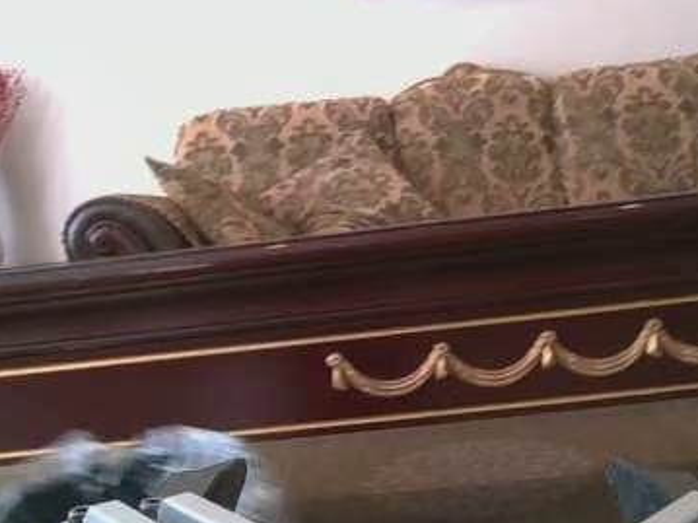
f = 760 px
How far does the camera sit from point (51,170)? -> About 300.0 centimetres
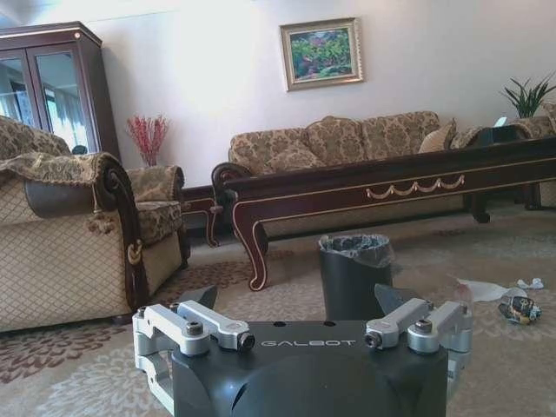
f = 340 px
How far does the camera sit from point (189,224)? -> About 338.0 centimetres
